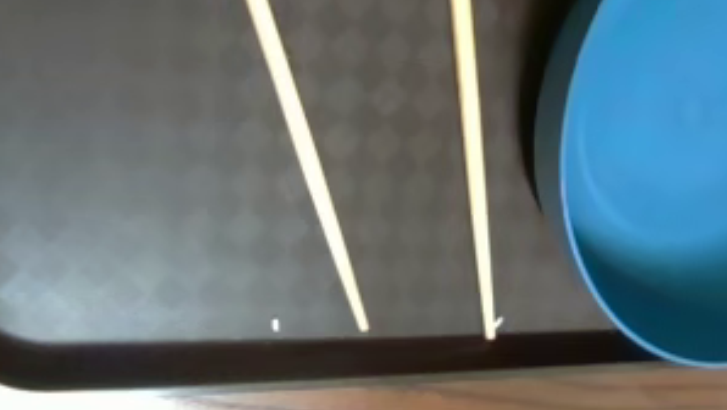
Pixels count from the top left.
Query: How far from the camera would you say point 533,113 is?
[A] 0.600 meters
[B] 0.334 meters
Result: B
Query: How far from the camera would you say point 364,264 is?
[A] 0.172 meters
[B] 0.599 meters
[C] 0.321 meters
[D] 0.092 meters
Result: C
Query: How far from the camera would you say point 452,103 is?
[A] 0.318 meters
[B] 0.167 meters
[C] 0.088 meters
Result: A
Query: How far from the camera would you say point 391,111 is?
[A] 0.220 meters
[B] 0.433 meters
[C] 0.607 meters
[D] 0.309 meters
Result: D
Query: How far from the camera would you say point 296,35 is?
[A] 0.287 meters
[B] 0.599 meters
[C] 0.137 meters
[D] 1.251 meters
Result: A
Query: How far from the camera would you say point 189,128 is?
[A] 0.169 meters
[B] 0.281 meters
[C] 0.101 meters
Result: B
